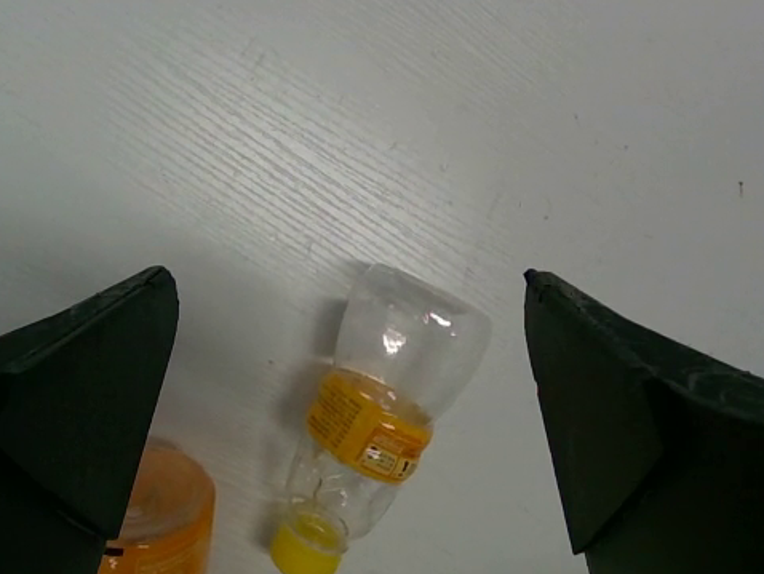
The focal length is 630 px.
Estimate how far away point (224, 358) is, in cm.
30.2
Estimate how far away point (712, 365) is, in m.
0.089
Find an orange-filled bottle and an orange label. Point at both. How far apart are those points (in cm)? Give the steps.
Orange-filled bottle: at (160, 550), depth ≈ 22.6 cm
Orange label: at (373, 438), depth ≈ 26.6 cm
Offset in the image plane ≈ 8.2 cm
Depth offset = 26.6 - 22.6 = 4.0 cm
Distance = √(offset in the image plane² + depth offset²) = √(8.2² + 4.0²) = 9.1 cm
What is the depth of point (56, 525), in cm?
9.5
